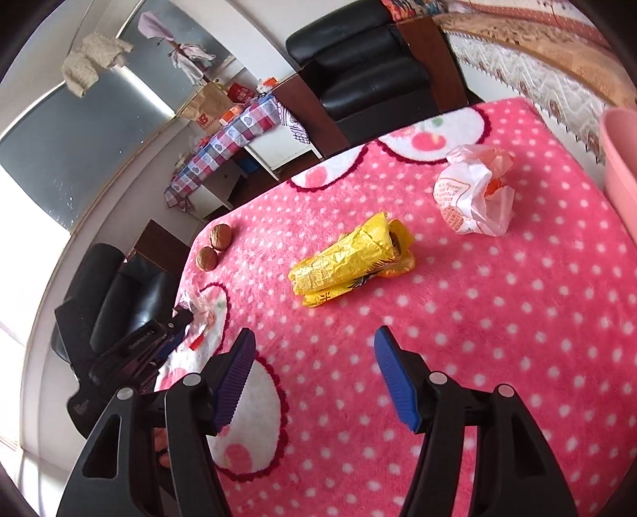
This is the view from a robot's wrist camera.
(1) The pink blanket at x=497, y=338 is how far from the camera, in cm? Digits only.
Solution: 10.1
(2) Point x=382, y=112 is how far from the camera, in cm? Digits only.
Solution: 100.7
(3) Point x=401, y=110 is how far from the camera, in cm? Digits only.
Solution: 97.6
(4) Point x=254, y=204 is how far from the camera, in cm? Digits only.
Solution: 32.1
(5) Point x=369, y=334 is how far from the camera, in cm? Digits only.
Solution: 15.1
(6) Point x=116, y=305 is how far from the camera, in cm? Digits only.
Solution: 103.7
